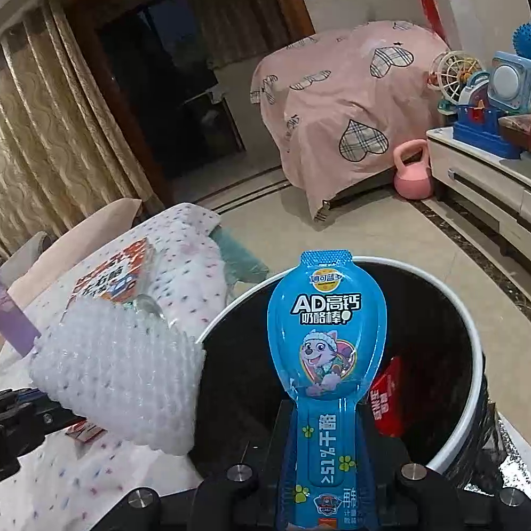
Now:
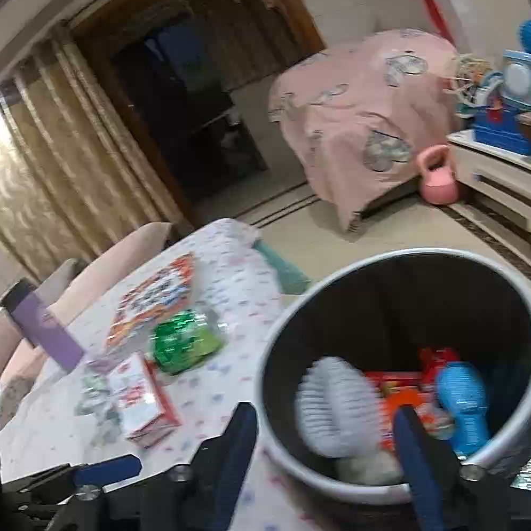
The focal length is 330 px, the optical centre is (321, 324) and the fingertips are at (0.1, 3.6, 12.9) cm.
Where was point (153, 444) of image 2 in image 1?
[90, 440]
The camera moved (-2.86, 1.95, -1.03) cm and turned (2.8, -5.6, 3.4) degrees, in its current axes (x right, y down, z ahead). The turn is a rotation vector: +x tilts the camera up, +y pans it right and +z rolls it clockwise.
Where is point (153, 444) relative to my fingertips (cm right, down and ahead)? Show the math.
In image 1: (90, 440)
Lens distortion: too large to triangulate
Estimated depth ≈ 26.6 cm
Right of the camera ≈ -15.8 cm
Down from the camera ≈ 11.2 cm
From the fingertips = (right, down, depth) − fingertips = (-15.8, 11.2, 26.6) − (0.1, 3.6, 12.9) = (-15.9, 7.6, 13.7) cm
Between the fingers? no
